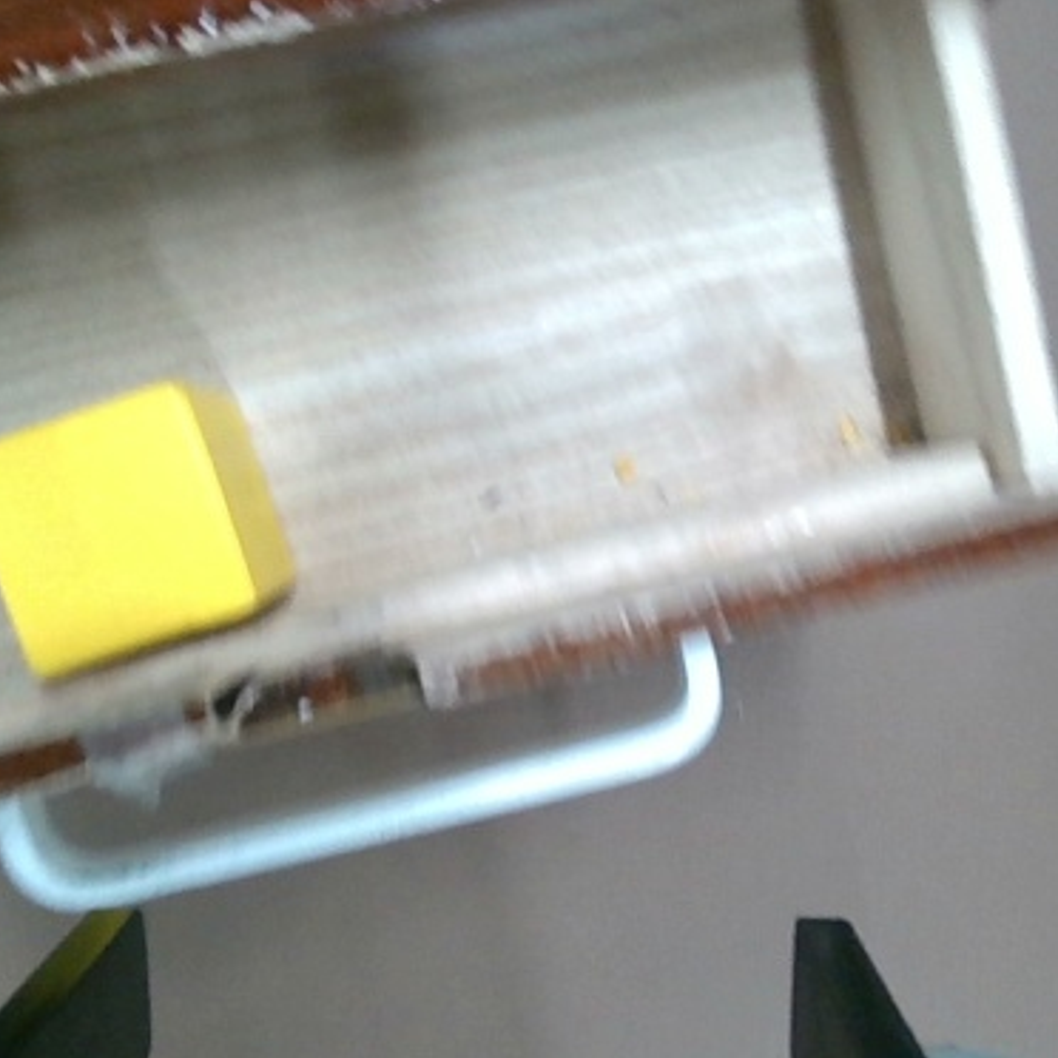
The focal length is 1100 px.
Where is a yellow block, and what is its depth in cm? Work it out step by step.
Position in the image: (126, 519)
Edges: (87, 407), (167, 638)
Apparent span = √((167 - 87)² + (638 - 407)²) = 244 px
Physical span ≈ 5.0 cm
Depth = focal length · physical span / apparent span = 1100 · 5.0 / 244 = 22.5 cm
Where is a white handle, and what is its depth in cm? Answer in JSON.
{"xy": [49, 868], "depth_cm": 29.1}
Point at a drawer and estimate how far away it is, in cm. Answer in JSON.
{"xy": [612, 305], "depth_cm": 28.2}
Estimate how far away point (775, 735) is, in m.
0.41
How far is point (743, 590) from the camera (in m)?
0.22
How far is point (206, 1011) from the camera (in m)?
0.40
